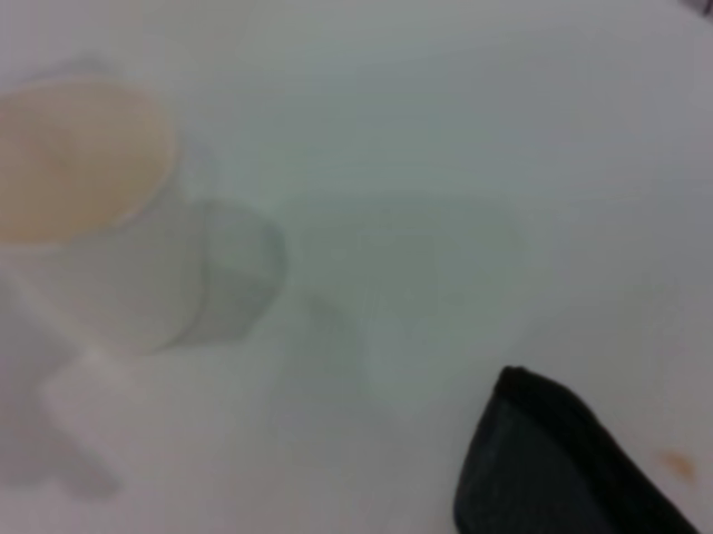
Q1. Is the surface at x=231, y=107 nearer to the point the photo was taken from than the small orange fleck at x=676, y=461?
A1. No

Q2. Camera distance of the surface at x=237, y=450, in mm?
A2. 244mm

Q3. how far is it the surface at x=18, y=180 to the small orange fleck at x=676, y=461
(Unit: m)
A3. 0.244m

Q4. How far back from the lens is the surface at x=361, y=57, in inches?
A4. 14.2in

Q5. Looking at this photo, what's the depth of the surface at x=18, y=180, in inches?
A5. 9.0in

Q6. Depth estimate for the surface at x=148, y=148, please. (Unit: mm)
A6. 236mm

